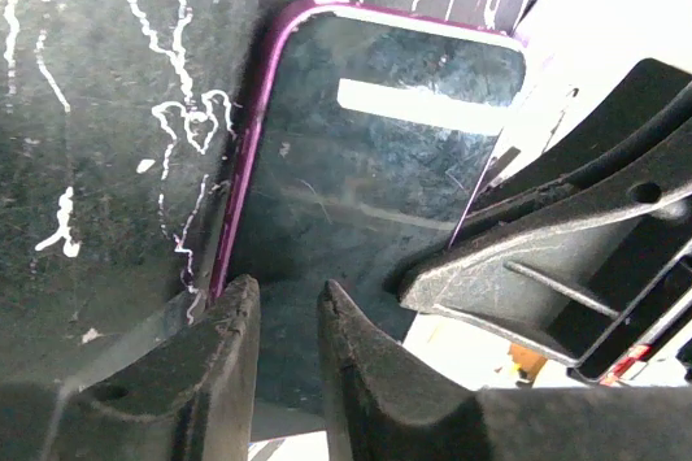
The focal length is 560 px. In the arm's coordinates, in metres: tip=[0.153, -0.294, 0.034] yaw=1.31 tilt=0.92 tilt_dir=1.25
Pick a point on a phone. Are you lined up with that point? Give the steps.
Phone: pixel (365, 188)
Going straight down, the gripper lands at: (263, 272)
Offset right in the picture ~ 0.028 m
Offset up in the picture ~ 0.017 m
Picture right, in the arm's axes = (cos(yaw), sin(yaw)) = (cos(1.31), sin(1.31)) = (0.258, 0.966)
Picture up, in the arm's axes = (-sin(yaw), cos(yaw)) = (-0.966, 0.258)
Move = offset right * picture right + offset up * picture up = 0.028 * (0.258, 0.966) + 0.017 * (-0.966, 0.258) = (-0.009, 0.031) m
Goal = tip + move = (0.153, -0.294) + (-0.009, 0.031) = (0.144, -0.263) m
Length of the move = sqrt((-0.009)**2 + 0.031**2) = 0.032 m
Lined up (within 0.02 m)? 0.032 >= 0.02, so no
